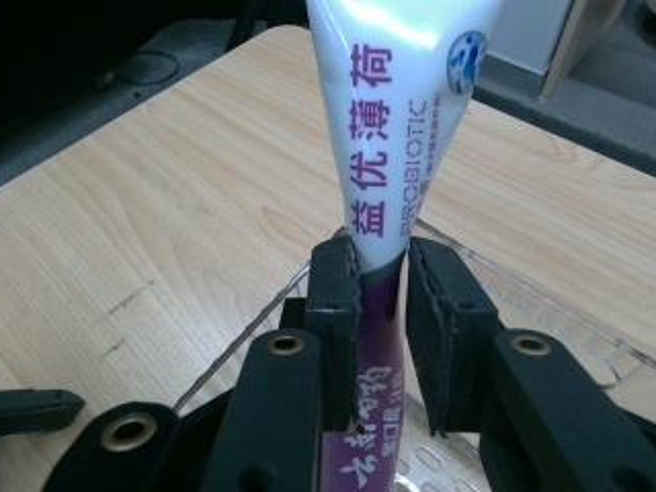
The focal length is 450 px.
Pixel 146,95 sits 1.43 m from the camera.
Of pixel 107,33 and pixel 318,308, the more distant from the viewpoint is pixel 107,33.
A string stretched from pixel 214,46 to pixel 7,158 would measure 0.75 m.
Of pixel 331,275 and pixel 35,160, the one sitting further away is pixel 35,160.
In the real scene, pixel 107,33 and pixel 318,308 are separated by 1.50 m, point to point.
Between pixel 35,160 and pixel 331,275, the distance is 1.48 m.
